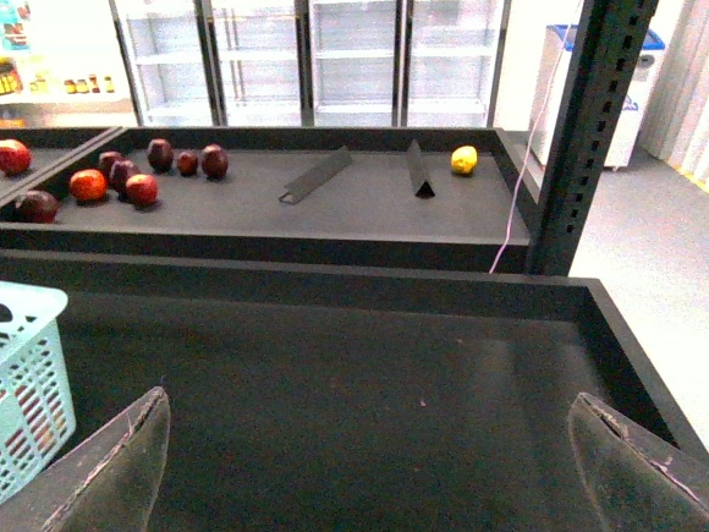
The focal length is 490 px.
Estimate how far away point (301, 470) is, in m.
0.559
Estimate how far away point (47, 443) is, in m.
0.547
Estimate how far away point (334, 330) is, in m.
0.773
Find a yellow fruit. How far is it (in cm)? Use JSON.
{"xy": [466, 155], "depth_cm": 129.4}
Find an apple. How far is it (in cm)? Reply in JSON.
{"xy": [12, 158], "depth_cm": 141.5}
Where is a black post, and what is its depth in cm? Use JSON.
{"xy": [615, 25], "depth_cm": 57.1}
